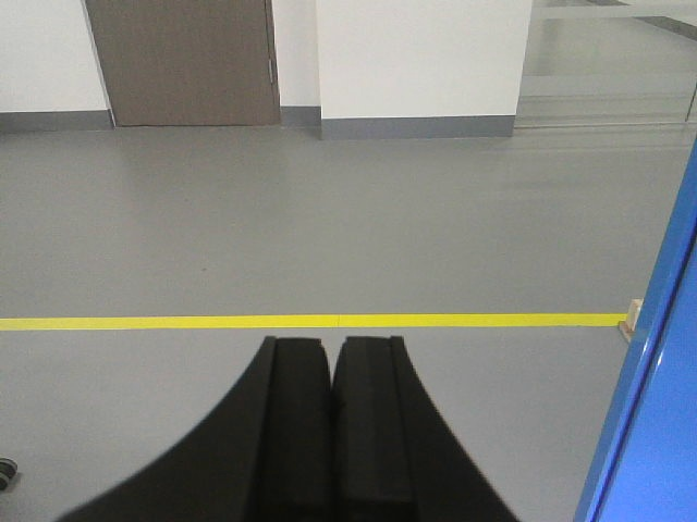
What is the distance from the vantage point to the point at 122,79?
9.381 feet

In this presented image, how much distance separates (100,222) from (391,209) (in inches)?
43.61

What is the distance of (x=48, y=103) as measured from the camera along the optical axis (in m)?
2.92

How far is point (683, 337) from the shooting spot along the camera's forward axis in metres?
0.52

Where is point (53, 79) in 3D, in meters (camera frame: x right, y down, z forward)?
(-1.475, -0.830, 2.858)

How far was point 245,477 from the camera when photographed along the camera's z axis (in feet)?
0.24

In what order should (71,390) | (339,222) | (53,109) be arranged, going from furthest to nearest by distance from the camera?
(53,109)
(339,222)
(71,390)

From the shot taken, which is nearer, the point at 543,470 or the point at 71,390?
the point at 543,470

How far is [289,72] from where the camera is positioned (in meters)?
2.80

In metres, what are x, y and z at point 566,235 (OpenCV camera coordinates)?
(0.793, -0.007, 1.851)

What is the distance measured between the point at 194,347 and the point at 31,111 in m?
2.20

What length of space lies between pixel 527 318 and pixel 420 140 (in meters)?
1.36

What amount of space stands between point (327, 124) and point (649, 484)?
89.45 inches

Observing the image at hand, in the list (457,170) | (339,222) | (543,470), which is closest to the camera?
(543,470)

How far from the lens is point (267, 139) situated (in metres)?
2.75

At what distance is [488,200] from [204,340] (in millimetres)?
1214

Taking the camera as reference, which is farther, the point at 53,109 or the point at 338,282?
the point at 53,109

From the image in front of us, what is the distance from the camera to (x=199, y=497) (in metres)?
0.07

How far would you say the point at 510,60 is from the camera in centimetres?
250.3

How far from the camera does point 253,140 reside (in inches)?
108.20

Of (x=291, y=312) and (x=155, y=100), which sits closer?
(x=291, y=312)

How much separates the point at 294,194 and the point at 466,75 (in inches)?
40.57

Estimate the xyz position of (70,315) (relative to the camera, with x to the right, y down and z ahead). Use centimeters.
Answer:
(-76.8, 22.8, 157.9)
